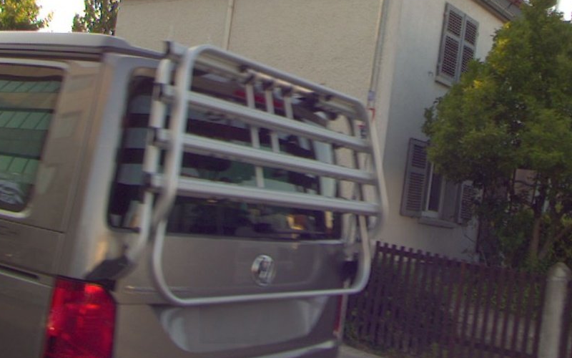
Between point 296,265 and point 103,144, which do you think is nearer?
point 103,144

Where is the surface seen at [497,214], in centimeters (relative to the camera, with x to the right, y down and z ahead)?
(347, 56, 1150)

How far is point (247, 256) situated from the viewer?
290 cm

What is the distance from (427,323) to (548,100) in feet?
18.3

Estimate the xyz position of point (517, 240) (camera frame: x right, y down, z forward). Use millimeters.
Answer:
(3695, 946, 11168)

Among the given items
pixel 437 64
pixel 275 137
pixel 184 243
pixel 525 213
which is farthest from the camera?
pixel 437 64

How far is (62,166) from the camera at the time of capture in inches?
99.2

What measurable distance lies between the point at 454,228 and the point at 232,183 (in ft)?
39.6

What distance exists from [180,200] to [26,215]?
629 millimetres

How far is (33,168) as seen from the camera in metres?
2.53

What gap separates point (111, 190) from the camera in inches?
96.4

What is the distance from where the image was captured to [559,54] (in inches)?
401

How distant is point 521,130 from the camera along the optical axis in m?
10.8

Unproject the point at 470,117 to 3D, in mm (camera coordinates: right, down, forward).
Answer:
(2662, -861, 10108)

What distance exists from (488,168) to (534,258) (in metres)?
1.64

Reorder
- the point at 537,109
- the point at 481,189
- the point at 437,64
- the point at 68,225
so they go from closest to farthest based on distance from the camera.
the point at 68,225, the point at 537,109, the point at 481,189, the point at 437,64

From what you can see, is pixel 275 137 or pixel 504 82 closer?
pixel 275 137

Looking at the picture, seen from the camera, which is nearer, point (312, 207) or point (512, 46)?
point (312, 207)

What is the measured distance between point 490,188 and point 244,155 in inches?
418

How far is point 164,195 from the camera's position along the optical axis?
232cm

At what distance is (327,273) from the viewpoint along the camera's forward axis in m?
3.44

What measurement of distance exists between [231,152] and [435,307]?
18.2 ft

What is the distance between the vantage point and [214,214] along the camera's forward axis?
259 centimetres
